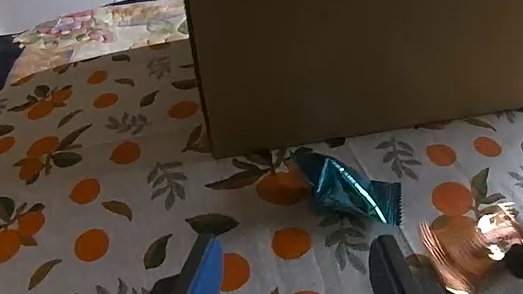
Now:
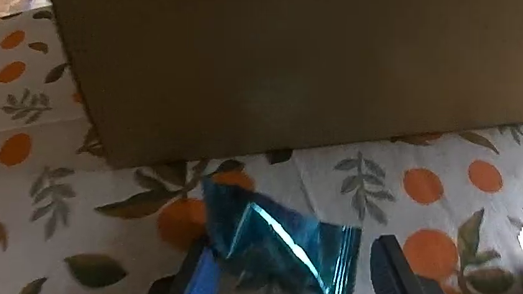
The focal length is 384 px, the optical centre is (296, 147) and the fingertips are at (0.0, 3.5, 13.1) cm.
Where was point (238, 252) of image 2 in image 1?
[321, 199]
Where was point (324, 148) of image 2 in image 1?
[367, 136]
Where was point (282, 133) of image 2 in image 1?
[334, 127]
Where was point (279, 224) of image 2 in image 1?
[350, 176]
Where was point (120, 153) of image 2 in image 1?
[224, 148]
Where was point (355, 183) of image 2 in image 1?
[392, 156]
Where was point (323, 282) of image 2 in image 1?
[381, 212]
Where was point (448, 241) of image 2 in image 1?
[464, 189]
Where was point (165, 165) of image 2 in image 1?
[255, 153]
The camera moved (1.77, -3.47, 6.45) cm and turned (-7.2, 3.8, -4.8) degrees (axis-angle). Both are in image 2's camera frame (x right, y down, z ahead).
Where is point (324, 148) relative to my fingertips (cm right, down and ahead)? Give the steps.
In image 1: (367, 136)
Lens distortion: small
Without the rotation = (367, 136) rotated by (7.2, -3.8, 4.8) degrees = (344, 93)
Parallax in y = 93 - 148 = -55 px
Pixels from centre = 93 - 147 = -54 px
Depth = (focal length * move down - pixels from centre * move ahead) / parallax = (384 * (-3.47) - (-54) * 6.45) / (-55) = (-1332.48 - (-348.3)) / (-55) = -984.18 / (-55) = 17.9 cm
Right of the camera = (x - centre x) * depth / focal length = (324 - 296) * 17.9 / 384 = 1.3 cm
Down from the camera = (y - centre y) * depth / focal length = (148 - 147) * 17.9 / 384 = 0.0 cm
Offset = (right, down, depth) - fingertips = (1.3, 0.0, 17.9) - (0.0, 3.5, 13.1) = (1.3, -3.5, 4.8) cm
Would closing now pinch that exact spot? no
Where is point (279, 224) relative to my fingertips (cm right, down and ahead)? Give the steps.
In image 1: (350, 176)
Lens distortion: small
Without the rotation = (350, 176) rotated by (7.2, -3.8, 4.8) degrees = (324, 131)
Parallax in y = 131 - 224 = -93 px
Pixels from centre = 131 - 147 = -16 px
Depth = (focal length * move down - pixels from centre * move ahead) / parallax = (384 * (-3.47) - (-16) * 6.45) / (-93) = (-1332.48 - (-103.2)) / (-93) = -1229.28 / (-93) = 13.2 cm
Right of the camera = (x - centre x) * depth / focal length = (279 - 296) * 13.2 / 384 = -0.6 cm
Down from the camera = (y - centre y) * depth / focal length = (224 - 147) * 13.2 / 384 = 2.6 cm
Offset = (right, down, depth) - fingertips = (-0.6, 2.6, 13.2) - (0.0, 3.5, 13.1) = (-0.6, -0.9, 0.1) cm
Would closing now pinch that exact spot? yes
